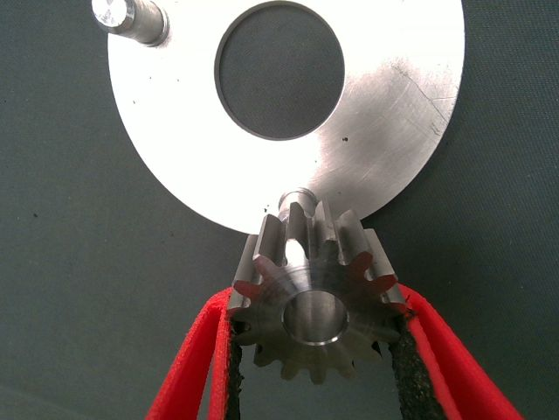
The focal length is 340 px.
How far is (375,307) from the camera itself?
7.6 centimetres

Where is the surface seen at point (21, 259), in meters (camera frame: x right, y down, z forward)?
(-0.134, 0.022, 0.170)

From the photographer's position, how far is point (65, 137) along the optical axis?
0.481ft

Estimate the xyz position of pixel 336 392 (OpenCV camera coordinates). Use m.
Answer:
(0.030, 0.097, 0.184)

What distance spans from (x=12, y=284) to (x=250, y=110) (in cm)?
15.7

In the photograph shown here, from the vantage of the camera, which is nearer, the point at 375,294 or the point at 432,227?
the point at 375,294

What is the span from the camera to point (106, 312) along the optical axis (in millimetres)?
177

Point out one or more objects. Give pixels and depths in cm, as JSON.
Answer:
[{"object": "disc", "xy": [383, 115], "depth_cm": 12.9}, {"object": "pin", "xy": [300, 194], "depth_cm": 13.7}]

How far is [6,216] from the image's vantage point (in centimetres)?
16.3

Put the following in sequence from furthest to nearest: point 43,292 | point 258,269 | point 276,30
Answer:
point 43,292
point 276,30
point 258,269

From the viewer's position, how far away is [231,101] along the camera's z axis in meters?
0.14

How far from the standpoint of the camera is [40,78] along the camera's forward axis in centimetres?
13.9

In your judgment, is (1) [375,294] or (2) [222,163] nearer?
(1) [375,294]

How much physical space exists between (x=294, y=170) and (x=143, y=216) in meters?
0.07

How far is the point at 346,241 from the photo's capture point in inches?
3.16

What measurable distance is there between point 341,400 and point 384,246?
95mm

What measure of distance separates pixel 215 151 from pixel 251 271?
0.07m

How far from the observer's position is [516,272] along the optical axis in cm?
15.3
